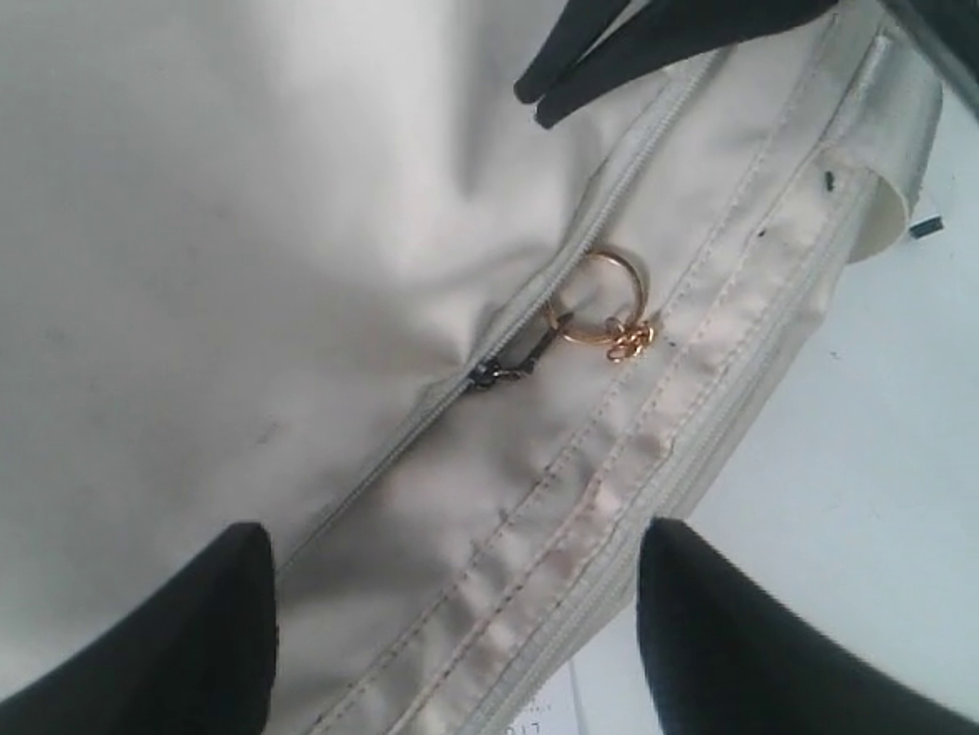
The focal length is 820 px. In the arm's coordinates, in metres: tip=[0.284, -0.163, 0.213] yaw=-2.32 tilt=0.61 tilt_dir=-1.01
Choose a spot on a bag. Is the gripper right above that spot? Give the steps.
Bag: pixel (238, 245)
Going straight down, the gripper lands at: (393, 569)
Gap right in the image: about -0.040 m
Gap up in the image: about 0.077 m
Image right, in the arm's axes = (cos(yaw), sin(yaw)) = (cos(-2.32), sin(-2.32)) = (-0.681, -0.732)
Image up, in the arm's axes = (-sin(yaw), cos(yaw)) = (0.732, -0.681)
Move = gap right * image right + gap up * image up = -0.040 * (-0.681, -0.732) + 0.077 * (0.732, -0.681) = (0.084, -0.023) m
New position = tip + move = (0.284, -0.163) + (0.084, -0.023) = (0.368, -0.186) m
Distance to move = sqrt(0.084^2 + (-0.023)^2) = 0.087 m
Lined up (within 0.02 m)? 0.087 >= 0.02, so no
